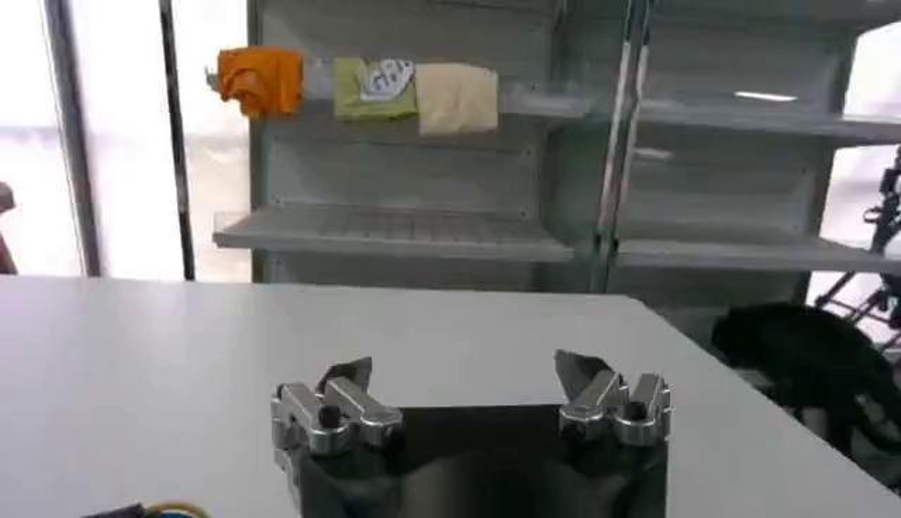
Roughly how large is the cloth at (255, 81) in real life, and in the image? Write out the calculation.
Real size ≈ 18.1 cm
Endpoints: (220, 81), (301, 81)
Size in the image = 301 - 220 = 81 px
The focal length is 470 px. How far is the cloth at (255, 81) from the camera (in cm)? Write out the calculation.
Distance = focal length · real size / size in the image = 470 · 18.1 / 81 = 105.0 cm
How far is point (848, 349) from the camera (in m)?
1.17
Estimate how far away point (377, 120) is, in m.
1.08
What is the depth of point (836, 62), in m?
1.51
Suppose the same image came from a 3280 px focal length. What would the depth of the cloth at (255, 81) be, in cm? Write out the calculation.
Distance = focal length · real size / size in the image = 3280 · 18.1 / 81 = 732.9 cm
